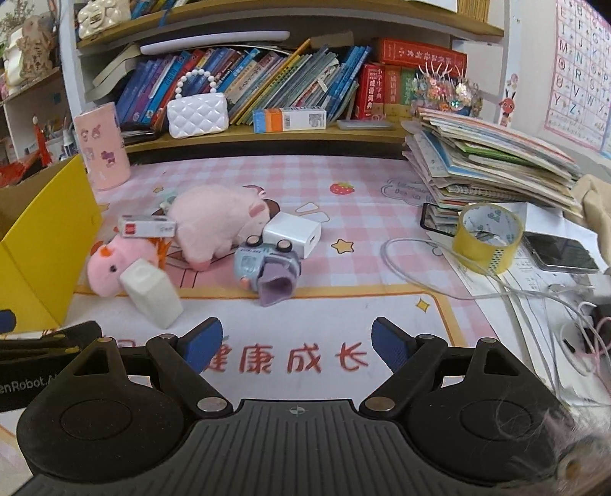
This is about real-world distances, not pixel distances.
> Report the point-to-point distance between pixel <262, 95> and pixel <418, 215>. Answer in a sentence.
It's about 40.2 cm.
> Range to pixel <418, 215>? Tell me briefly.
Roughly 36.9 cm from the viewpoint.
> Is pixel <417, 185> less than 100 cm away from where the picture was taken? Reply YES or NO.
YES
